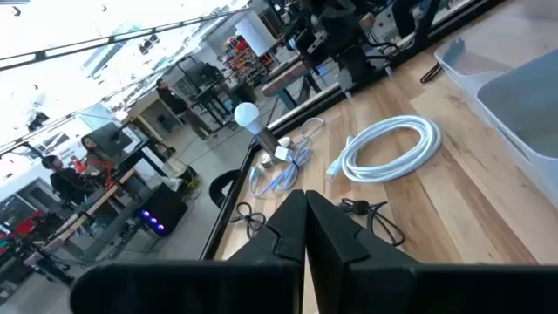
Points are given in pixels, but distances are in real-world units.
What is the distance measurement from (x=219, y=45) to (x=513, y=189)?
18.905 ft

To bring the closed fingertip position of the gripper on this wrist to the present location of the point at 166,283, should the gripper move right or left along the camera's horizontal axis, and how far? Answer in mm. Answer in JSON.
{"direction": "left", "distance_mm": 24}

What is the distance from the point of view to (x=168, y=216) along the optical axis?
366.1 centimetres

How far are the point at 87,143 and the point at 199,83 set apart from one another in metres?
2.303

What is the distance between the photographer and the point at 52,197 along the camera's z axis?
11.608ft

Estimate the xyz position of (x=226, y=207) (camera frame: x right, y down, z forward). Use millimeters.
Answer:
(-120, 104, 622)

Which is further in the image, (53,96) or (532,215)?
(53,96)

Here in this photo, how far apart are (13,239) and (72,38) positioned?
274.4 cm

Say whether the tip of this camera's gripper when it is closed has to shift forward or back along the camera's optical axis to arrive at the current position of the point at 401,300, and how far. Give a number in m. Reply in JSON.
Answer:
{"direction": "back", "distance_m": 0.071}

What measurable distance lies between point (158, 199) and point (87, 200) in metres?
0.815

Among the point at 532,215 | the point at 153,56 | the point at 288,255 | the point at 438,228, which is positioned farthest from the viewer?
the point at 153,56

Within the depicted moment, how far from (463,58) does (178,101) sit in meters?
5.393

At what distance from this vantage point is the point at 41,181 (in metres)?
3.692

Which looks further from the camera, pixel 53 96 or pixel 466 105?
pixel 53 96

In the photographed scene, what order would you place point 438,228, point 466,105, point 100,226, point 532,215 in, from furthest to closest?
point 100,226 → point 466,105 → point 438,228 → point 532,215

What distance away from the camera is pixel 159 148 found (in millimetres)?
5065

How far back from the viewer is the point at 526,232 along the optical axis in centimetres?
22.5

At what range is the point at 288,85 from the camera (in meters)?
2.008

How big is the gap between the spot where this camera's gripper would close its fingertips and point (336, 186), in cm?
34.1

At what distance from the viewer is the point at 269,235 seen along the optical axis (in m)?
0.069

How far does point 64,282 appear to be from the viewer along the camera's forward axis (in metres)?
3.241

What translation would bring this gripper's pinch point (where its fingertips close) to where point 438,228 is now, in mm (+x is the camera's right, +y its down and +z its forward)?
(145, 49, 166)

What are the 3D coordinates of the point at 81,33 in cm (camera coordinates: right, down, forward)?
(-291.5, -184.4, 408.1)

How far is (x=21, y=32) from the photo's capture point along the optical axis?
11.369 feet

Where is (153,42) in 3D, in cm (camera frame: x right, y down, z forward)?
(-224.6, -207.6, 495.5)

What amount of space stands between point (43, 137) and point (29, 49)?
1132 mm

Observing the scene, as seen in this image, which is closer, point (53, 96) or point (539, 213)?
point (539, 213)
